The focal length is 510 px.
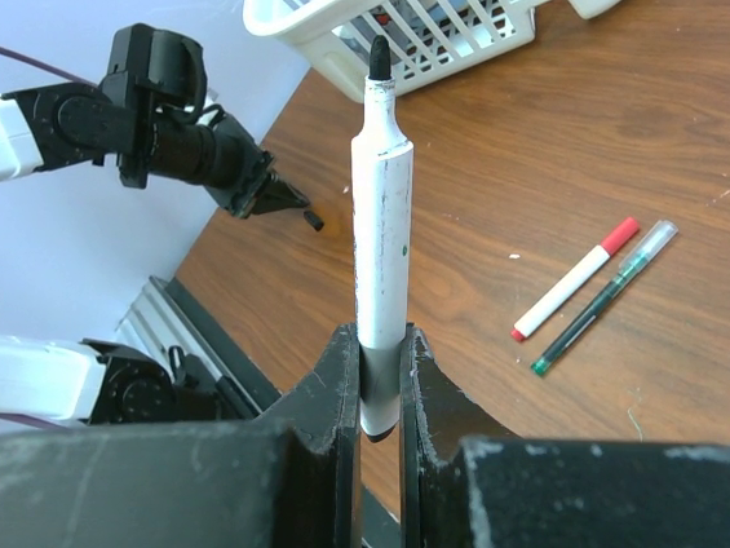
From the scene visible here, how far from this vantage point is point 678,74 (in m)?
0.39

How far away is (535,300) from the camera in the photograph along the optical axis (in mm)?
391

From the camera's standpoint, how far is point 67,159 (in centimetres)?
38.9

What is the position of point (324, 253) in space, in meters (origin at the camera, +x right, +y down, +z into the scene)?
(-0.043, -0.022, 0.559)

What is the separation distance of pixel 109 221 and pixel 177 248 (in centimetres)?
10.3

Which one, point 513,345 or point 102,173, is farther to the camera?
point 102,173

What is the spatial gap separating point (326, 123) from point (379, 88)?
0.59m

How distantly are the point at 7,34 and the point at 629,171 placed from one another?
2.082 ft

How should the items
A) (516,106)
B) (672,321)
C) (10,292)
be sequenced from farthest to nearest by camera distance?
1. (10,292)
2. (516,106)
3. (672,321)

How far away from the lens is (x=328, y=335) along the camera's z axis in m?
0.51

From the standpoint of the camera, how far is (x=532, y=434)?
1.156 ft

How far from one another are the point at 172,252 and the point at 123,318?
120mm

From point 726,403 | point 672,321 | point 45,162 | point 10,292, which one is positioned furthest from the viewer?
point 10,292

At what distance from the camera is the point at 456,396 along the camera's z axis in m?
0.09

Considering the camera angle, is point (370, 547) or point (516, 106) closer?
point (370, 547)

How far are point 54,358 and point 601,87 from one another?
20.09 inches

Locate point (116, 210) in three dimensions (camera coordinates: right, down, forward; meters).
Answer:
(-0.332, -0.086, 0.691)

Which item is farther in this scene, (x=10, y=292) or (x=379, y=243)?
(x=10, y=292)

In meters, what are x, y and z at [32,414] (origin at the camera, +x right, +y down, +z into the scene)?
(-0.260, 0.110, 0.405)

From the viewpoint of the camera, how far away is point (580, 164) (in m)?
0.41

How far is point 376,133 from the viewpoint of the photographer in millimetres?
99

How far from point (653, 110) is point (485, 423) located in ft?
1.34

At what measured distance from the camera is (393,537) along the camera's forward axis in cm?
38.7
